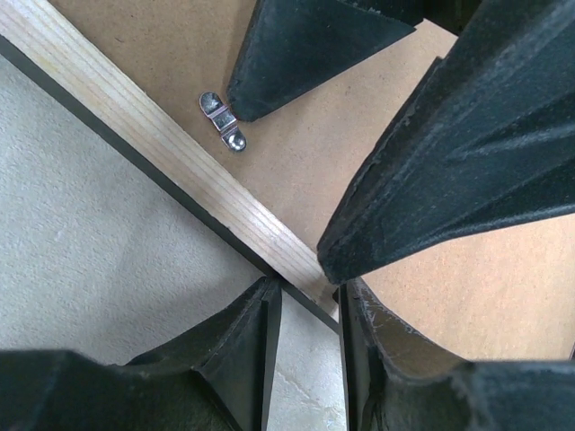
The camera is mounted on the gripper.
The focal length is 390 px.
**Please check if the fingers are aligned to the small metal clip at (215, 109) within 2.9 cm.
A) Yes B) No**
B

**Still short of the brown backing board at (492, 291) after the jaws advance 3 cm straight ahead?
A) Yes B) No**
A

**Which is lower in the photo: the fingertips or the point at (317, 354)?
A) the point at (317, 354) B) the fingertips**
A

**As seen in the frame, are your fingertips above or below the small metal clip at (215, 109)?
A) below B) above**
A

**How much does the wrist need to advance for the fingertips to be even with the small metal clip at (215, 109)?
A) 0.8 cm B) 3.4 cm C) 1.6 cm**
B

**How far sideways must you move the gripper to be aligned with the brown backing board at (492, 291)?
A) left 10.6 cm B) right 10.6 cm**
B

